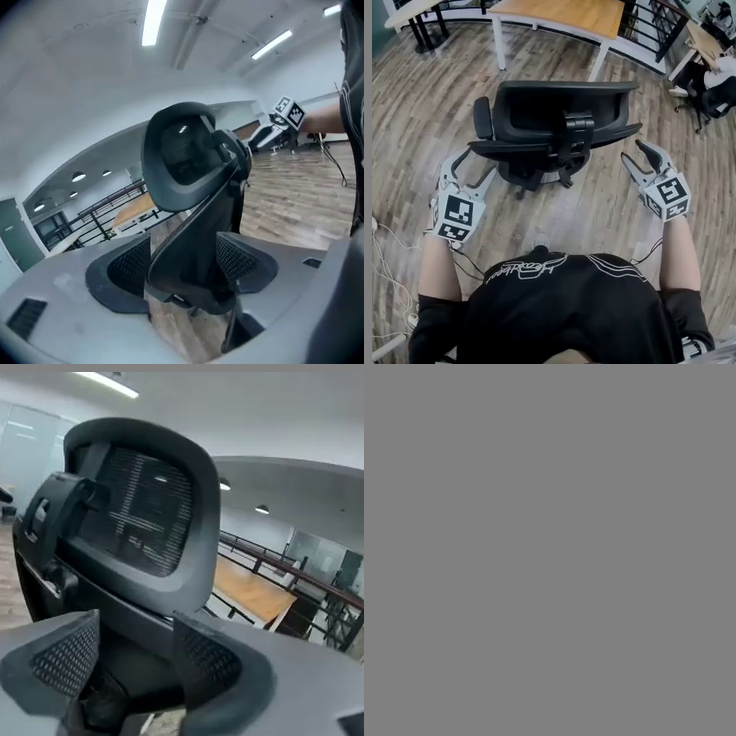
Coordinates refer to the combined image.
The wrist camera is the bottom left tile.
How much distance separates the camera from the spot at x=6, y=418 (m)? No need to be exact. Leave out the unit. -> 1.43
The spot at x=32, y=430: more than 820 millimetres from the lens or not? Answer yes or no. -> Yes
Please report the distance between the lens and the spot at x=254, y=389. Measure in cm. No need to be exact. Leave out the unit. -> 190
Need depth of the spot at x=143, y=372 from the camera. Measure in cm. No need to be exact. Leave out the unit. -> 206
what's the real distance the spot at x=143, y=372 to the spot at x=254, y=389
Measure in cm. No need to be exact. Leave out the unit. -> 201
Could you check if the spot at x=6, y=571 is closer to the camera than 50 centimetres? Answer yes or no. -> No
